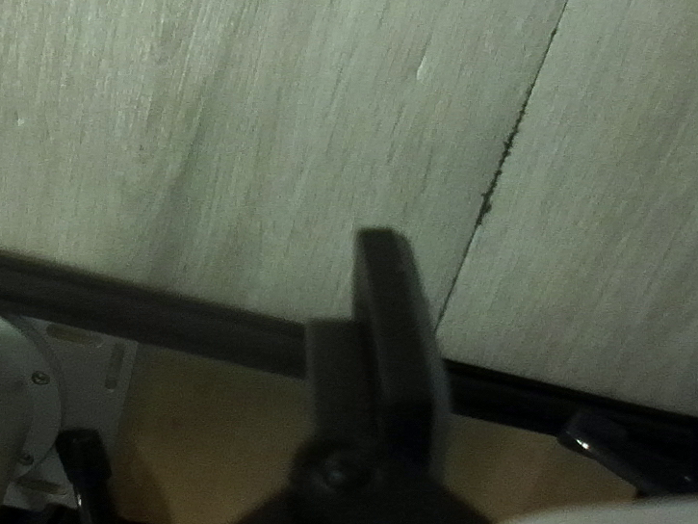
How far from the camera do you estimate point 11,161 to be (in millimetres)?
491

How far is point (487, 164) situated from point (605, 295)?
0.318 ft

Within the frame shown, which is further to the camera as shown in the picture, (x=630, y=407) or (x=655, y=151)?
(x=630, y=407)

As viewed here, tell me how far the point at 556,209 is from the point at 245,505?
246 millimetres

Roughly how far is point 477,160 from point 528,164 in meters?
0.024

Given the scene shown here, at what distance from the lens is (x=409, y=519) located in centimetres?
10.3

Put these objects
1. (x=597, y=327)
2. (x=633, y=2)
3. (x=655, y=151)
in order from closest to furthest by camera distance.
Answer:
(x=633, y=2), (x=655, y=151), (x=597, y=327)

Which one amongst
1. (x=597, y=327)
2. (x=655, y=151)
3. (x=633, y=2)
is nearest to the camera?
(x=633, y=2)

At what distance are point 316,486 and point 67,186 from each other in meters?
0.419

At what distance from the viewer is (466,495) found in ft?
1.963

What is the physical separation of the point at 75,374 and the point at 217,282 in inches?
3.82

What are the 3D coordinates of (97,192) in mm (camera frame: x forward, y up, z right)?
(500, 34, -123)

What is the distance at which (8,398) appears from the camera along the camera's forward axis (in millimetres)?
499

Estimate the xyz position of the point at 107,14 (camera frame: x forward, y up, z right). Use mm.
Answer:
(460, 111, -109)

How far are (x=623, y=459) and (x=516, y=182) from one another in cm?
15.5

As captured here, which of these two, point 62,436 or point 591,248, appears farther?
point 62,436

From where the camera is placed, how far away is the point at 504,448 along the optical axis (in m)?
0.582

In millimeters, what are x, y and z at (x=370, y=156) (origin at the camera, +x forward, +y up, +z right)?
(497, 50, 10)

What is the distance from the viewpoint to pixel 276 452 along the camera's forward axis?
57.9 centimetres

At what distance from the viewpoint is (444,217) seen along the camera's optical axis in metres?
0.513

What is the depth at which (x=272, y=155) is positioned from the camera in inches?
19.50

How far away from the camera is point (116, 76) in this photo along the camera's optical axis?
0.474 meters
